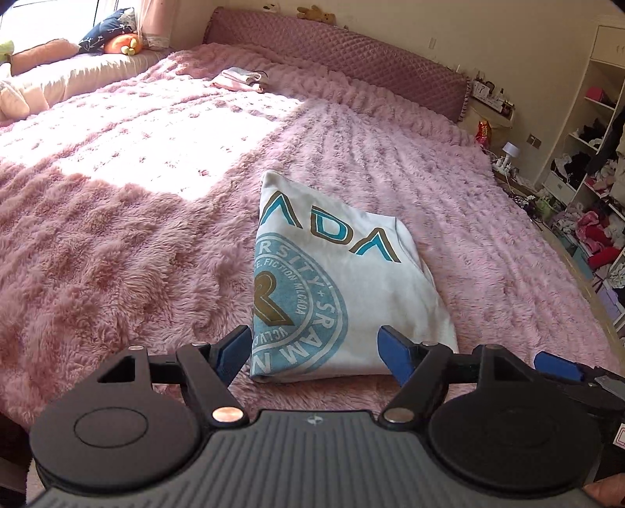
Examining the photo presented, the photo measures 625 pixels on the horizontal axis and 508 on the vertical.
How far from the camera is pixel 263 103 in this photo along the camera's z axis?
3.449 ft

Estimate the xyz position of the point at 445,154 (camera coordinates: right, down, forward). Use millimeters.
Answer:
(648, -519, 1289)

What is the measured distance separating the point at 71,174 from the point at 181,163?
0.223 m

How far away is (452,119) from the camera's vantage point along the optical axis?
1.815 m

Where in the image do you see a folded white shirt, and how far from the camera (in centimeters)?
[352,274], 36.4 centimeters

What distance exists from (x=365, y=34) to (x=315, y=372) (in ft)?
8.038

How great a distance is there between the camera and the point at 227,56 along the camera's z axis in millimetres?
1436

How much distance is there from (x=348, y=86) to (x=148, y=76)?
1.149 meters

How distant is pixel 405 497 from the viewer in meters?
0.038

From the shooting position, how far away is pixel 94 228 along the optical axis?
1.030 ft

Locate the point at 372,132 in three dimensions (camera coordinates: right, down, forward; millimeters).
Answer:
(247, -536, 1150)

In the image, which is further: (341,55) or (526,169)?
(526,169)

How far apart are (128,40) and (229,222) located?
5.075 feet

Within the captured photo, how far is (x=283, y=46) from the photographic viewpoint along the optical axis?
170.7 cm

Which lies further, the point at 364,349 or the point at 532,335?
the point at 532,335

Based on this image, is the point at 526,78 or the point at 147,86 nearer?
the point at 147,86

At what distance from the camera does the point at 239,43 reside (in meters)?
1.699

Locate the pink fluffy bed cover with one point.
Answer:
(117,254)

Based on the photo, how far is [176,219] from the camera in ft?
1.248
